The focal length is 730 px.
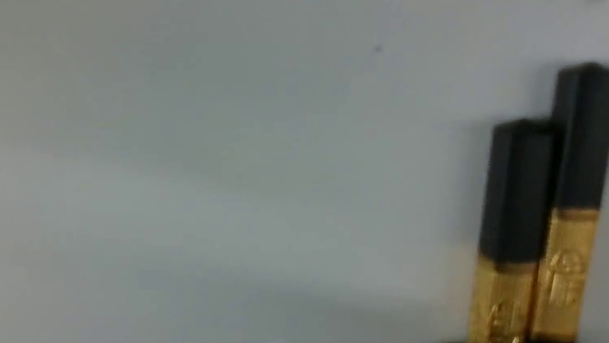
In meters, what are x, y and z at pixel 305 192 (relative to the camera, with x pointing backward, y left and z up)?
(-0.102, 0.000, -0.003)

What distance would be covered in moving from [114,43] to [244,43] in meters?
0.017

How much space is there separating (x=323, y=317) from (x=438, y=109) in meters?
0.034

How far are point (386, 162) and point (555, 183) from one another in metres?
0.022

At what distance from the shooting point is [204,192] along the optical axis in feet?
0.332

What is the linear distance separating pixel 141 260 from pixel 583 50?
0.213 ft

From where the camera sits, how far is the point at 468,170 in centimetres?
10.2

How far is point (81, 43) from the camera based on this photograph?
3.68 inches

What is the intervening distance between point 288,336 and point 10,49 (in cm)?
5.6

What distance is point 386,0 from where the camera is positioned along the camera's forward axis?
94 mm

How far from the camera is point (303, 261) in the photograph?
105 millimetres

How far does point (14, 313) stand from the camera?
10.6 centimetres

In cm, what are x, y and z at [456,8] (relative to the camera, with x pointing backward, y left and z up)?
(-9.5, -1.9, 2.0)

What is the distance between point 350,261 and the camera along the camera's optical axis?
0.106 meters

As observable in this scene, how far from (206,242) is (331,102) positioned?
0.027m

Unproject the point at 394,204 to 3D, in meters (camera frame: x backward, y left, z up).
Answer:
(-0.103, -0.012, -0.005)

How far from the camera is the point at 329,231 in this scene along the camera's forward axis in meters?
0.104

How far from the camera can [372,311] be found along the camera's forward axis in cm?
10.9
